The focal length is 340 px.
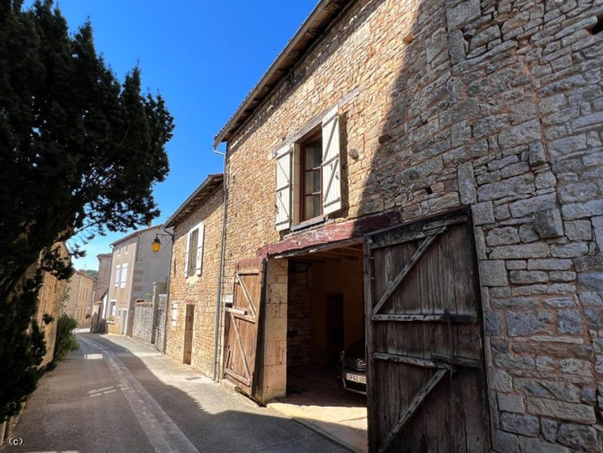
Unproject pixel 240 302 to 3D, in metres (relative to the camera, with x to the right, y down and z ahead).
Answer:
(-1.23, 1.52, 6.87)

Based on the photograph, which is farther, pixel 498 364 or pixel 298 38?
pixel 298 38

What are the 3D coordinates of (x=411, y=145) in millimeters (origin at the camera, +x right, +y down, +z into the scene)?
(1195, -876, 3715)

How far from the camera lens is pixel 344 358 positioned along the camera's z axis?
6035 mm

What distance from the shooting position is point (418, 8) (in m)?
3.84

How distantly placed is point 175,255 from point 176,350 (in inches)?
141

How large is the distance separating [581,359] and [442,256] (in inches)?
47.0

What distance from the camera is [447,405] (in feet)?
9.57

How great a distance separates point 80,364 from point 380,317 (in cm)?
1047

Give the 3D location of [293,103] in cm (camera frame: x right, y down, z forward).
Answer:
(-14, -220, 614)

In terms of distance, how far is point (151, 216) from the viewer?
14.6 ft

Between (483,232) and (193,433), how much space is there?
444 centimetres

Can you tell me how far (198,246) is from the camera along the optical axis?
10.5m

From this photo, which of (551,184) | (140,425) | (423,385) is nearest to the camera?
(551,184)

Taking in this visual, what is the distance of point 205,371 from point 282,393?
132 inches

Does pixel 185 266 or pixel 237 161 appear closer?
pixel 237 161

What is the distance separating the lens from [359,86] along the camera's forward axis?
15.2 ft

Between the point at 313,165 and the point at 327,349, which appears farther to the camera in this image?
the point at 327,349

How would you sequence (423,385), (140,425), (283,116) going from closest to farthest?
(423,385)
(140,425)
(283,116)

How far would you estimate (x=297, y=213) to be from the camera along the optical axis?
5668 millimetres

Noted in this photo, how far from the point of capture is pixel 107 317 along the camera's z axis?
26016 mm

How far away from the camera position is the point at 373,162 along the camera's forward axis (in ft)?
13.8

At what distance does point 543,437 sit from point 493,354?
1.92ft
